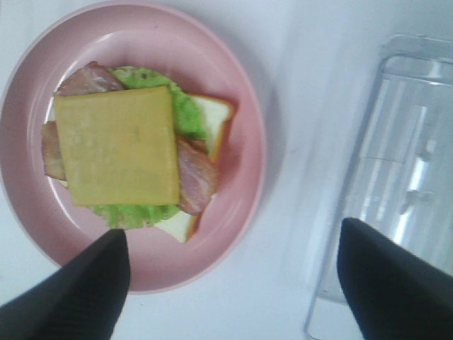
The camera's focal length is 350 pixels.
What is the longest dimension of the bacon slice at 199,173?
About 0.042 m
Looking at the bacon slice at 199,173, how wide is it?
About 0.027 m
